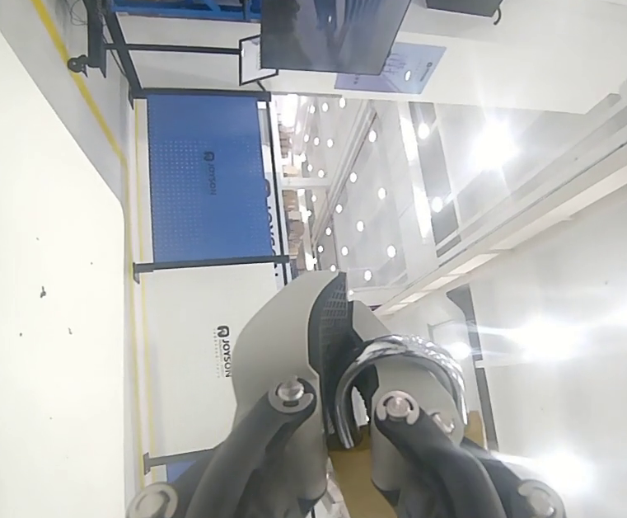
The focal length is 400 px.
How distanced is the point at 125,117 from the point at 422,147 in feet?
14.158

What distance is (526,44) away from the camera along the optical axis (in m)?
3.440

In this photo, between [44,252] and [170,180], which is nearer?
[44,252]

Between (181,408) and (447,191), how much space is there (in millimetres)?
4940

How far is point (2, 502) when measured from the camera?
0.294 metres

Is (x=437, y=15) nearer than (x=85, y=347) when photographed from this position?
No

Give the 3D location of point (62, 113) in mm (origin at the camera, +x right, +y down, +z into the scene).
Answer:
(-1266, -728, 2165)

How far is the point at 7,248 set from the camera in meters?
0.353

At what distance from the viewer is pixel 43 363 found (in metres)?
0.391

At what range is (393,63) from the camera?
3536 mm

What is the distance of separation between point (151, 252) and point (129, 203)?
0.427 metres

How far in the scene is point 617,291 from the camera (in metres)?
4.223

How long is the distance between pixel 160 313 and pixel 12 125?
299.4cm

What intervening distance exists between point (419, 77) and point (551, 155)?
2.709m

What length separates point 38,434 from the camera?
362mm

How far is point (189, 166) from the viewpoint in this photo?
349.6cm

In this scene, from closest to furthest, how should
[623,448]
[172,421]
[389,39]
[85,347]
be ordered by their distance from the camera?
[85,347]
[389,39]
[172,421]
[623,448]

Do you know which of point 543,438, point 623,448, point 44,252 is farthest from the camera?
point 543,438

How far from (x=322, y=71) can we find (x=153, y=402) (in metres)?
2.650

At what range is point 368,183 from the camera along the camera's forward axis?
24.009 ft

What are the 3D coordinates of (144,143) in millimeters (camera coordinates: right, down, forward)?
(-1388, -945, 3509)

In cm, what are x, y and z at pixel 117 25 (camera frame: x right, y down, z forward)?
(-130.9, -155.7, 289.2)

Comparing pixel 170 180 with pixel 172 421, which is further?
pixel 170 180
